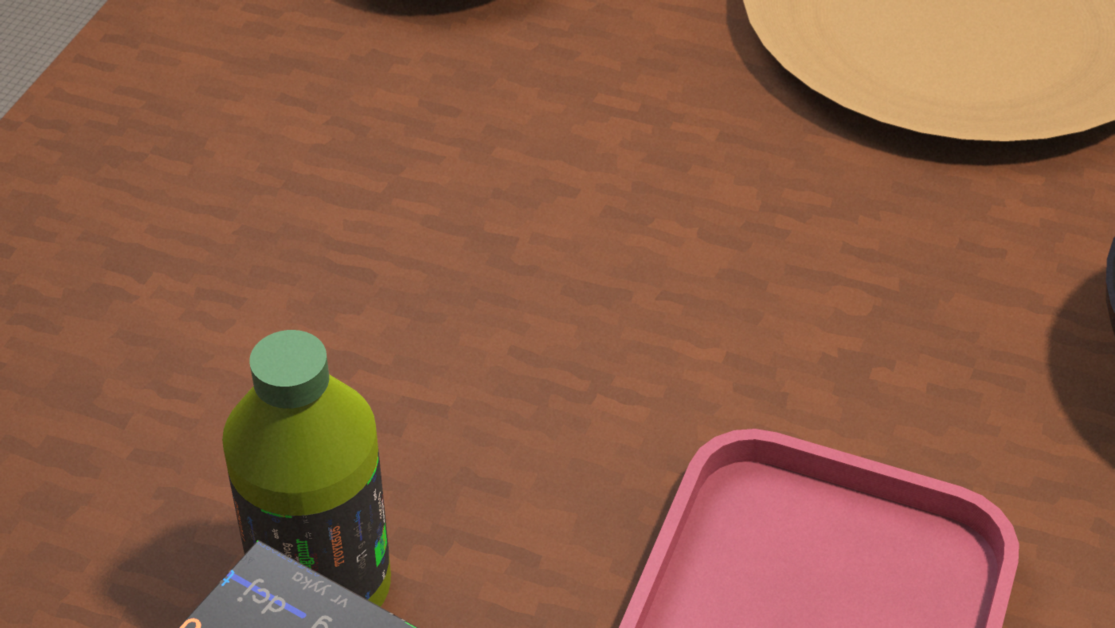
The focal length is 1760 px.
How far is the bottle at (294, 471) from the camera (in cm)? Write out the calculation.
Physical span ≈ 6.1 cm
Edges: (229, 479), (379, 463)
Span in pixels = √((379 - 229)² + (479 - 463)²) = 151 px
Depth = focal length × physical span / span in pixels = 1760 × 6.1 / 151 = 71.1 cm
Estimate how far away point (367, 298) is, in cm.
92.0
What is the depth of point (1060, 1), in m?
1.098
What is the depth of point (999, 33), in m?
1.075
